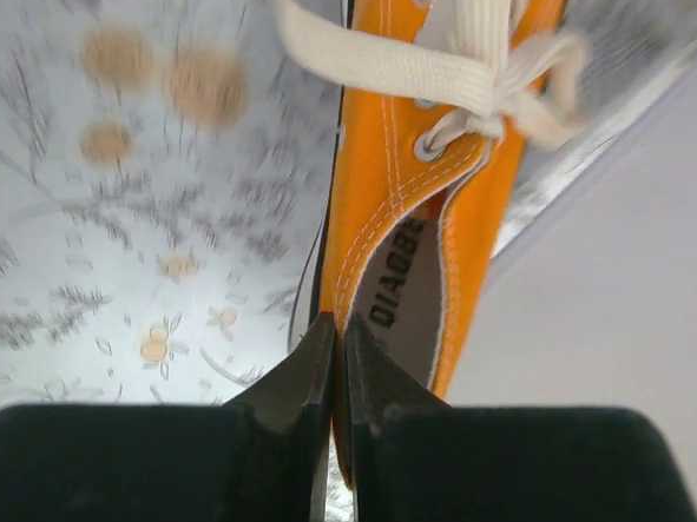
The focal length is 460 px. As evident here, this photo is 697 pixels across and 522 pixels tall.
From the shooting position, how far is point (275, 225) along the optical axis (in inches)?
9.96

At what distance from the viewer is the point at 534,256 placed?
0.326m

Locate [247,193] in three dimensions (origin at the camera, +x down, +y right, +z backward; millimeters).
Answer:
(-36, -54, -244)

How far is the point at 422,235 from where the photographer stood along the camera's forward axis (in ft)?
0.491

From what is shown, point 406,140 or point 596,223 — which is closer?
point 406,140

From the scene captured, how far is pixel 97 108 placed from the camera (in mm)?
210

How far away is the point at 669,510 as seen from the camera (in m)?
0.030

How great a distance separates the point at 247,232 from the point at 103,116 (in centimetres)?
8.7

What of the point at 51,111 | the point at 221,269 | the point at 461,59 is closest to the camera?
the point at 461,59

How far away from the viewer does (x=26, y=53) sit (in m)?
0.197

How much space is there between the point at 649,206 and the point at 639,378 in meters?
0.157

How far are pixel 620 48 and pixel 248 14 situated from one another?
25.5cm

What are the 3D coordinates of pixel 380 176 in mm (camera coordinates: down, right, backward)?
(-25, 9, -137)

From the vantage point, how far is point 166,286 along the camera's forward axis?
9.42 inches

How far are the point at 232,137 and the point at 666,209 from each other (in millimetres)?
344

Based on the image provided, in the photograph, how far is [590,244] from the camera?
344 mm

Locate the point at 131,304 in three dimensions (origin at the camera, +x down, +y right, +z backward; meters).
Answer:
(0.022, -0.112, -0.235)

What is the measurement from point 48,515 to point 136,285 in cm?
22.3

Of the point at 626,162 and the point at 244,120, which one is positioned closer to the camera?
the point at 244,120

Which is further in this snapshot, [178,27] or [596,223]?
[596,223]

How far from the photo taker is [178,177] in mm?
230

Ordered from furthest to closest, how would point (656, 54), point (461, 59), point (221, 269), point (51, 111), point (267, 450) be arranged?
point (656, 54), point (221, 269), point (51, 111), point (461, 59), point (267, 450)

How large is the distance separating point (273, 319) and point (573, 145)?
0.236m
